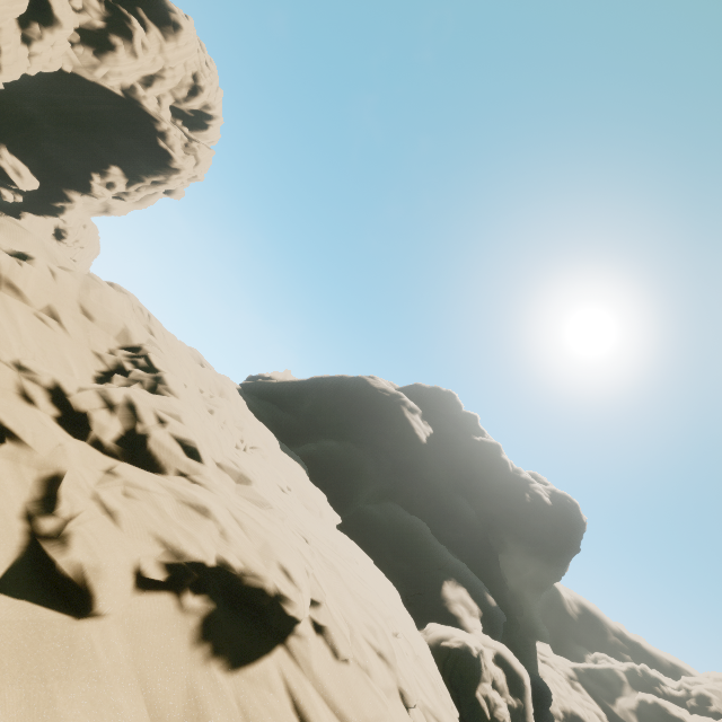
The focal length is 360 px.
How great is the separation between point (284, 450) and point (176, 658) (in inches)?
936

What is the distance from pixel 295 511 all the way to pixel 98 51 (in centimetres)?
5321

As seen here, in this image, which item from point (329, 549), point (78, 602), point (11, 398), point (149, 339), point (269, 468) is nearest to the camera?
point (78, 602)

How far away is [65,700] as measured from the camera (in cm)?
455

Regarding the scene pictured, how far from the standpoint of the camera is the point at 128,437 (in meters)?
9.41

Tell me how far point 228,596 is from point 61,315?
10.1m

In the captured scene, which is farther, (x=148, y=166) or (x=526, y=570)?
(x=148, y=166)

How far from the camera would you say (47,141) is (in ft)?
155

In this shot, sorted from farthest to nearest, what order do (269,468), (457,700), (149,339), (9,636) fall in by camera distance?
(457,700)
(269,468)
(149,339)
(9,636)

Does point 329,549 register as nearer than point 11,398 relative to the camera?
No

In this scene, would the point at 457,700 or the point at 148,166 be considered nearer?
the point at 457,700

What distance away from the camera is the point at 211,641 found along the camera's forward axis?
6676 mm

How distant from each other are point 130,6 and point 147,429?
5345cm

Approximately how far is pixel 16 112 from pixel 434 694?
68985 millimetres

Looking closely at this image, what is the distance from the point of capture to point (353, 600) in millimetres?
11219

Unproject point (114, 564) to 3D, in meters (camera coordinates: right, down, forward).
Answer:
(-4.13, 3.41, 6.05)

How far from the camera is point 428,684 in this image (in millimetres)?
13828

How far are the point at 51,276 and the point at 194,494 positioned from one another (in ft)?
29.5

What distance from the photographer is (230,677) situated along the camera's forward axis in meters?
6.45

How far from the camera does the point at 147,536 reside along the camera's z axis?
7102mm

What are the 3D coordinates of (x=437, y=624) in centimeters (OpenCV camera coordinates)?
(508, 1757, 2408)

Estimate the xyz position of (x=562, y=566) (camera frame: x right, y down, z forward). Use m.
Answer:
(25.96, 26.54, 46.53)

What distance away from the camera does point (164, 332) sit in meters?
17.6
